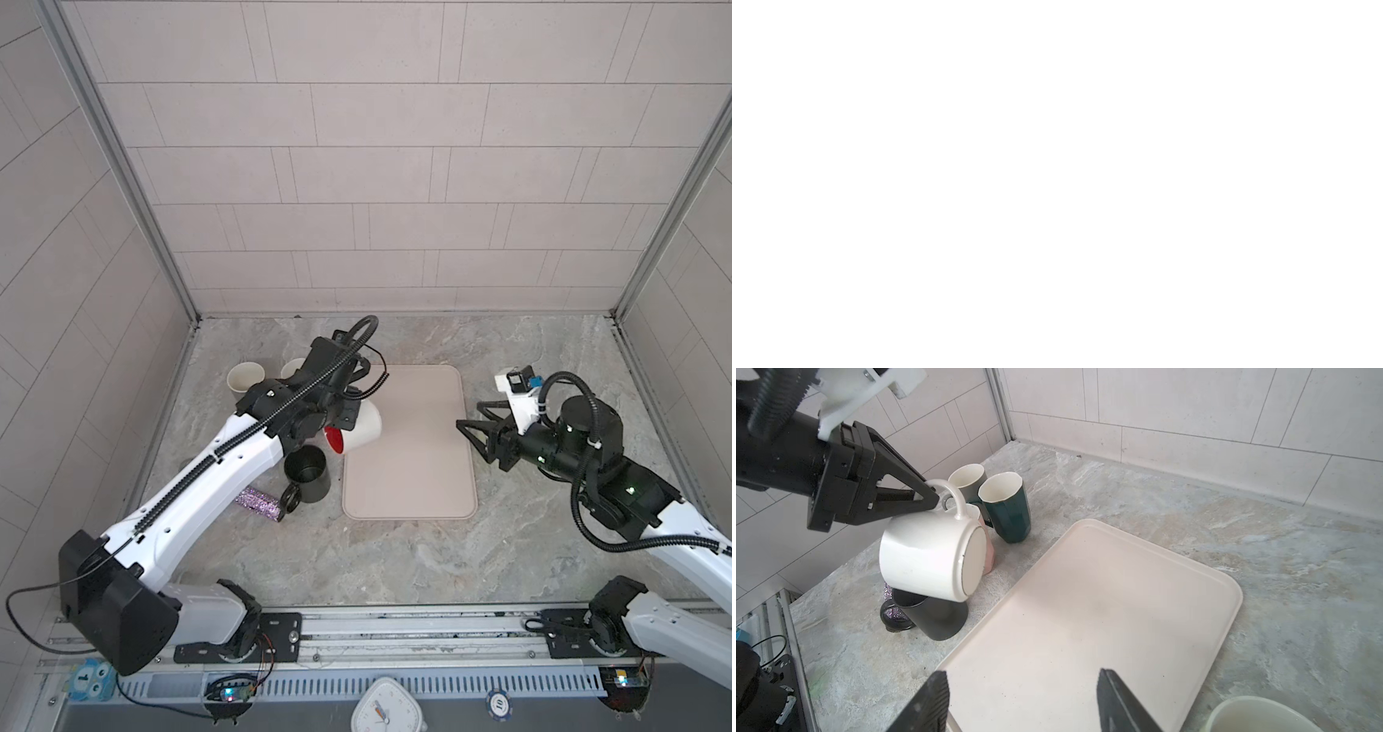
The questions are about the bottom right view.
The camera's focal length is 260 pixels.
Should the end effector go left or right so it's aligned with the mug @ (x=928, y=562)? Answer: Left.
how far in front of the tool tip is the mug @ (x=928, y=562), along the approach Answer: 146 millimetres.
